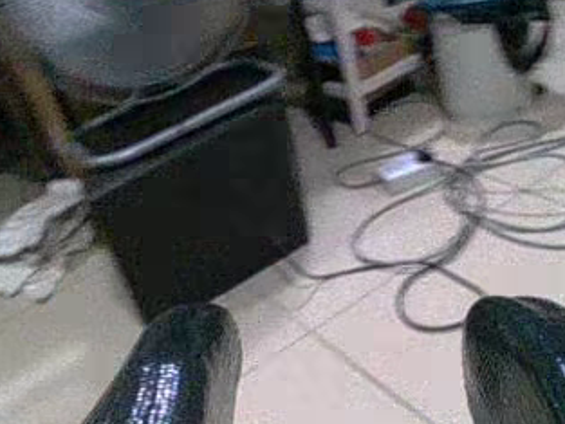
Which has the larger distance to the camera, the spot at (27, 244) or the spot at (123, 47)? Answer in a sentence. Of the spot at (27, 244) and the spot at (123, 47), the more distant from the viewpoint is the spot at (27, 244).
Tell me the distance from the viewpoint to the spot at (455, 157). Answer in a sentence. The spot at (455, 157) has a depth from the camera of 1.57 m.
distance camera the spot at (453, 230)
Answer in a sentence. The depth of the spot at (453, 230) is 1.36 m.
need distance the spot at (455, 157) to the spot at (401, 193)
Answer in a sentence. The spot at (455, 157) and the spot at (401, 193) sit about 0.16 m from each other.
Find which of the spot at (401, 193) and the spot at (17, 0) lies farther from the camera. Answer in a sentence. Between the spot at (401, 193) and the spot at (17, 0), the greater distance from the camera belongs to the spot at (401, 193).
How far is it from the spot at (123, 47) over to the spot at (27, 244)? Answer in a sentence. Measured in 3D, the distance from the spot at (123, 47) to the spot at (27, 244) is 0.55 m.
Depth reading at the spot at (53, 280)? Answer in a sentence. The estimated depth of the spot at (53, 280) from the camera is 1.54 m.
